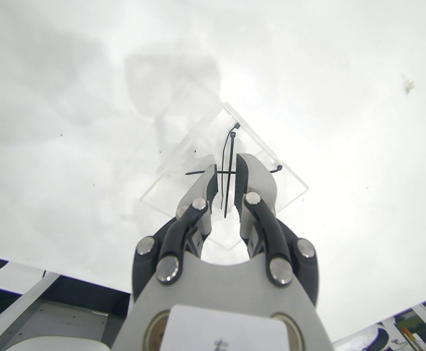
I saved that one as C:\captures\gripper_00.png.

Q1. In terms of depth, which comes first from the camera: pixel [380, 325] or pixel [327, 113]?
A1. pixel [327, 113]

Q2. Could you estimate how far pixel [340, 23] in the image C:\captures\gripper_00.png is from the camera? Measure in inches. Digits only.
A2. 4.3

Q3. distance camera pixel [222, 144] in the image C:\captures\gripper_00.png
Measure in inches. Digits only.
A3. 5.5

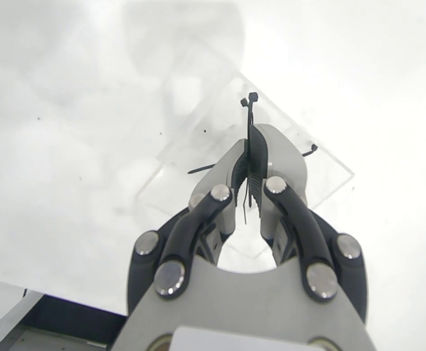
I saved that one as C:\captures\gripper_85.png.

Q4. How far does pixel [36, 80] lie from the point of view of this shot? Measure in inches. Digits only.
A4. 5.4

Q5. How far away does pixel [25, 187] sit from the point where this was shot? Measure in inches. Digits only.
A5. 7.3

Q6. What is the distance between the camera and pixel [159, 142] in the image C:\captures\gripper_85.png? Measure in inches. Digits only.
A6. 6.0

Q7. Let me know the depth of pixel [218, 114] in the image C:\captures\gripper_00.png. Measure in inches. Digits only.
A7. 5.0

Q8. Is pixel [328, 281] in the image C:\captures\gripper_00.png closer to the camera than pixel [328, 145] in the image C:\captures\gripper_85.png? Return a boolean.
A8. False

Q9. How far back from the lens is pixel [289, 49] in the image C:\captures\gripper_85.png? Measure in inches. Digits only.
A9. 4.3

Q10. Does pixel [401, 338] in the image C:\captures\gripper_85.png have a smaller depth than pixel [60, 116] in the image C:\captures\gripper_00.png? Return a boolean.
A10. False

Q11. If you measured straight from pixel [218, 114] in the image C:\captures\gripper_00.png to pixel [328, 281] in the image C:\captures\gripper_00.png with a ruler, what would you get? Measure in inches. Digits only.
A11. 13.2

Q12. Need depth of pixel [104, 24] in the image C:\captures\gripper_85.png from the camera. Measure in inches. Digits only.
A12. 4.4

